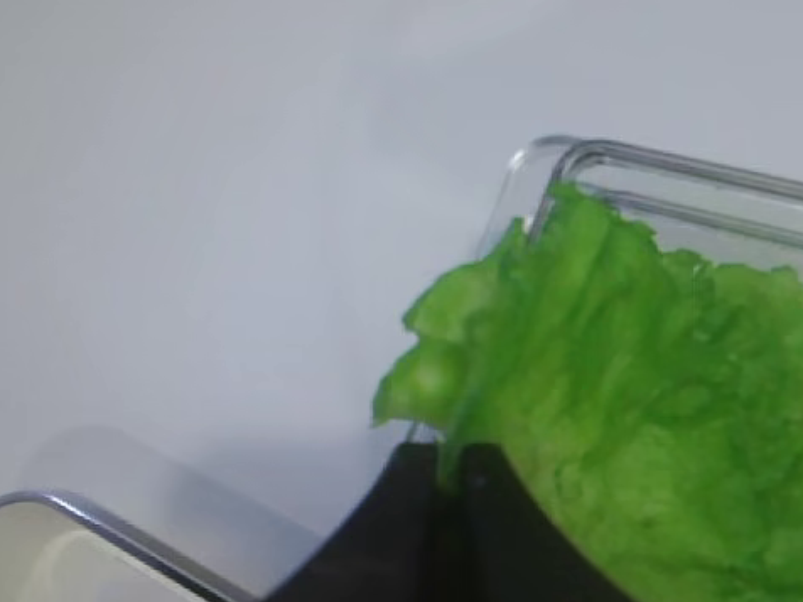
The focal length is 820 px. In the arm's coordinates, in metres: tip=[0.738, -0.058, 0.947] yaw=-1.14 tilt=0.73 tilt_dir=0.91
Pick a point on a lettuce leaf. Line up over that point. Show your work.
Lettuce leaf: at (763, 462)
Where the gripper would land: (599, 526)
Gap right in the picture ≈ 0.042 m
Gap up in the picture ≈ 0.012 m
Picture right, in the arm's axes = (cos(yaw), sin(yaw)) = (cos(-1.14), sin(-1.14)) = (0.418, -0.909)
Picture up, in the arm's axes = (-sin(yaw), cos(yaw)) = (0.909, 0.418)
Move = gap right · picture right + gap up · picture up = 0.042 · (0.418, -0.909) + 0.012 · (0.909, 0.418) = (0.028, -0.033) m
Goal = tip + move = (0.738, -0.058) + (0.028, -0.033) = (0.766, -0.091) m
Distance to move = √(0.028² + (-0.033)²) = 0.043 m
Lined up already (within 0.02 m)? 0.043 ≥ 0.02, so no
